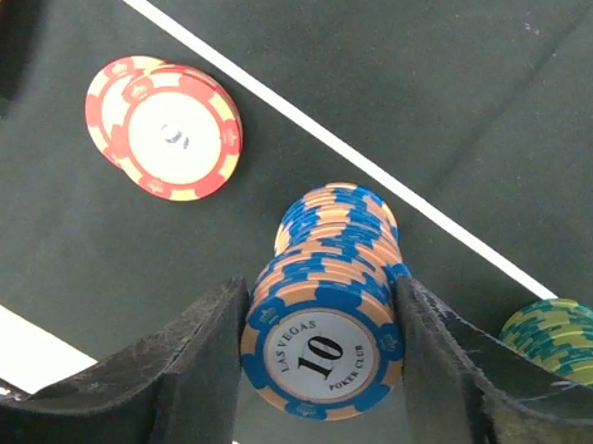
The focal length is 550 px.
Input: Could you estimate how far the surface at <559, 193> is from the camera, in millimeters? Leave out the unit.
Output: 178
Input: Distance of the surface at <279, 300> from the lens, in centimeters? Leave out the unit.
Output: 12.1
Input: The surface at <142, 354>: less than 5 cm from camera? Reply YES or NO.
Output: NO
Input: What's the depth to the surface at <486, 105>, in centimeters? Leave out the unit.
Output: 17.0
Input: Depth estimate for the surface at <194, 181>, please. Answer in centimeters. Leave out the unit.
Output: 17.2
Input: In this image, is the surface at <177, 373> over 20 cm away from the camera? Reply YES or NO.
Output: NO
